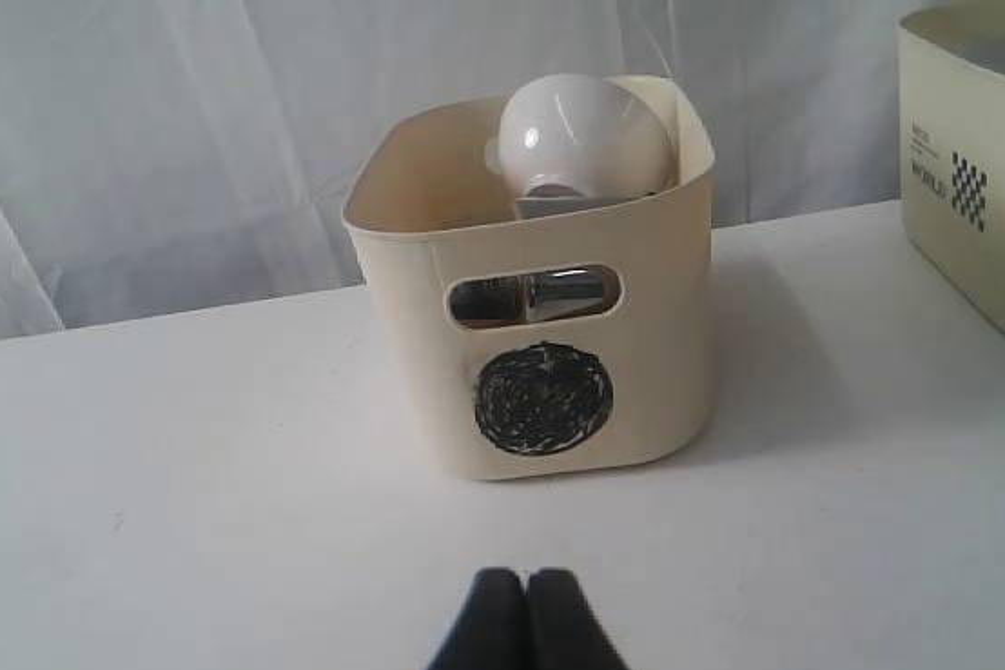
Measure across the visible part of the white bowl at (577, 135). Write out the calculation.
Actual size ~ 10.1 cm
Edge pixels: (499, 136), (666, 136)
Apparent size = 666 - 499 = 167 px
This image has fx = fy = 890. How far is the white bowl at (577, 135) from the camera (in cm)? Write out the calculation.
Depth = focal length * actual size / apparent size = 890 * 10.1 / 167 = 53.8 cm
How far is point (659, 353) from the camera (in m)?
0.41
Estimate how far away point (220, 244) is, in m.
0.79
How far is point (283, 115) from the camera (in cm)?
73.5
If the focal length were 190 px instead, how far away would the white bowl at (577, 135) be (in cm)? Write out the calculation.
Depth = focal length * actual size / apparent size = 190 * 10.1 / 167 = 11.5 cm
